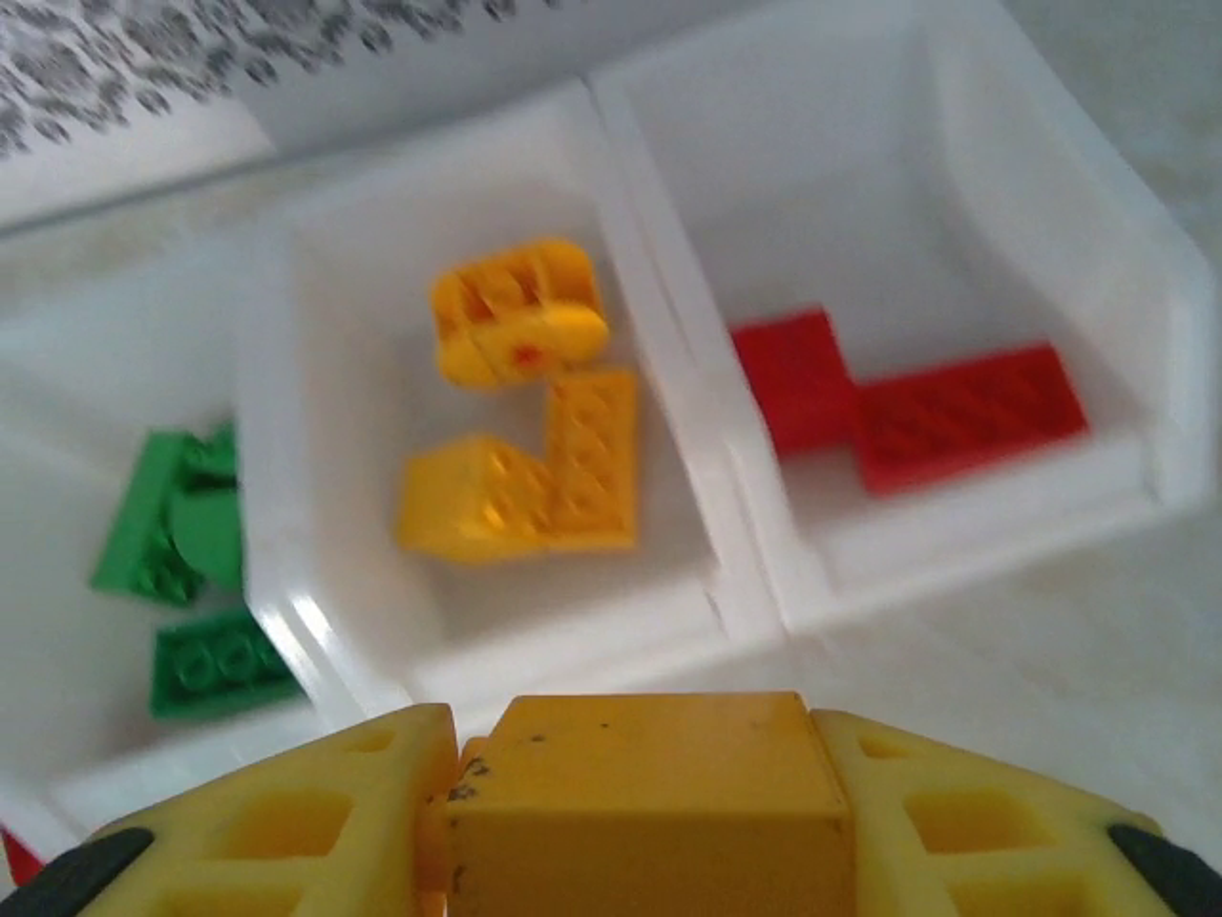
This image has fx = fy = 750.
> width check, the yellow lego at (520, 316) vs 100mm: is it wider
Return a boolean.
False
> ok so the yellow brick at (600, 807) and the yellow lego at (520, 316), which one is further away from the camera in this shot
The yellow lego.
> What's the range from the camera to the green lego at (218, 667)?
256mm.
